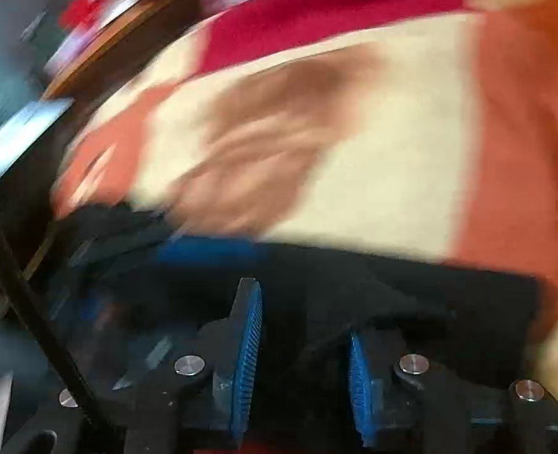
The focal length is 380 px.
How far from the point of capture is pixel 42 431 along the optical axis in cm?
5.8

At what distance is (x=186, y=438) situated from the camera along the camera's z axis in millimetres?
66

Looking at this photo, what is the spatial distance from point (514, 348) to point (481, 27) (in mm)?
210

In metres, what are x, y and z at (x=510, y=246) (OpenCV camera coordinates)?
(0.117, 0.012, 0.170)

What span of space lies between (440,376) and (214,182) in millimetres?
260

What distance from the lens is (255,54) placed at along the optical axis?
363 mm

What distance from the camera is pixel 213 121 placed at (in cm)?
34.2

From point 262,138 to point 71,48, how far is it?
168.2 cm

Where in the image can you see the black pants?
[411,301]

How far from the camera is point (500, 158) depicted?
0.19 meters

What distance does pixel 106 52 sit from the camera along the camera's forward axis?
3.434 feet

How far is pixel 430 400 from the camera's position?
0.07 m

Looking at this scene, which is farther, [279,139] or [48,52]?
[48,52]

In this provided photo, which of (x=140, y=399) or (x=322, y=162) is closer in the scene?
(x=140, y=399)

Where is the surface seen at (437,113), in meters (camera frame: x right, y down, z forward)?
(0.098, -0.069, 0.215)

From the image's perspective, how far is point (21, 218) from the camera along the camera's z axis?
0.15 metres

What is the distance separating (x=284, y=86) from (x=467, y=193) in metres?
0.17

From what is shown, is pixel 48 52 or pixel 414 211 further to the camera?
pixel 48 52
